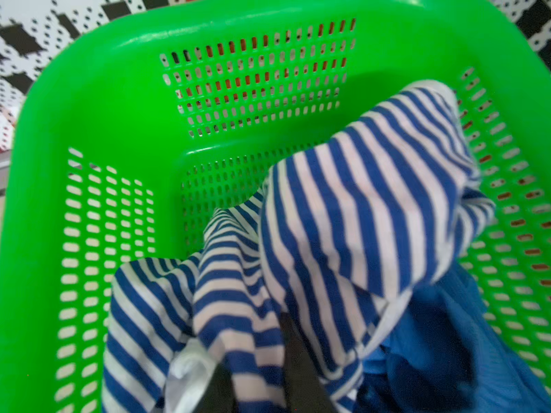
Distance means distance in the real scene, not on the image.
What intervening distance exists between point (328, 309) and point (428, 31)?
16.1 cm

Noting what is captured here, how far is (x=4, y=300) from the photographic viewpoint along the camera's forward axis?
0.087 meters

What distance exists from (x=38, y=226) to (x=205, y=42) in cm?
12.6

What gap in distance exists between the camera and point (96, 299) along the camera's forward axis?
0.116m

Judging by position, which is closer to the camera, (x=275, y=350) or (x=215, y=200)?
(x=275, y=350)

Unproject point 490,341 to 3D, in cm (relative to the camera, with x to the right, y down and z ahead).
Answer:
(10.3, 6.0, 11.8)

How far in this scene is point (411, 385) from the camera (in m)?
0.117

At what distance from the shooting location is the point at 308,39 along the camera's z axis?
0.150 meters

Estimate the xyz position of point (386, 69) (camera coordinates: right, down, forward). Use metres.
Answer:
(0.080, -0.093, 0.170)

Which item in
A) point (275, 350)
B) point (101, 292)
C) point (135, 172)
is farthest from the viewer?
point (135, 172)

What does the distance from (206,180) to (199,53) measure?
0.091 metres

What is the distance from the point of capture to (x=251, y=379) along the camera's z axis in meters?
0.063

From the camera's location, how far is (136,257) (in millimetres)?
148

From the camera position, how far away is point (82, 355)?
10.5 cm

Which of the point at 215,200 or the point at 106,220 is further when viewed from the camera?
the point at 215,200

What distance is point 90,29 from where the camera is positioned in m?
0.170
